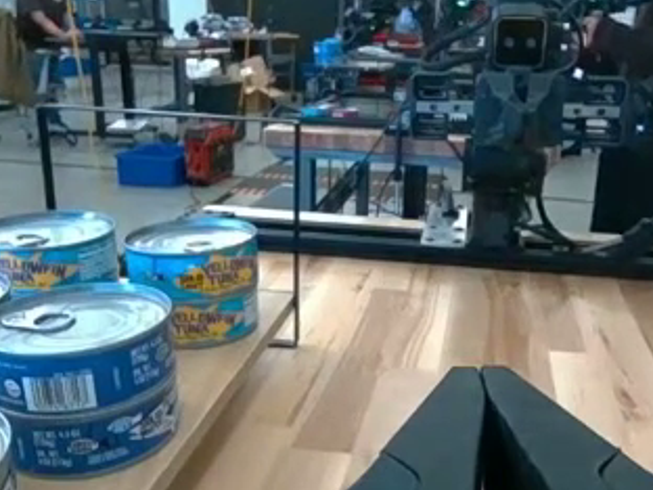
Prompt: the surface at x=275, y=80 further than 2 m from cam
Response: yes

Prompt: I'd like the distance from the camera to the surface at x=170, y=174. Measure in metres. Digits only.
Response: 4.51

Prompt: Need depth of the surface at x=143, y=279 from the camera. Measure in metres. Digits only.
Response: 0.44

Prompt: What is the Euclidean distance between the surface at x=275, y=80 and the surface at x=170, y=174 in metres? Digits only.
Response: 0.95

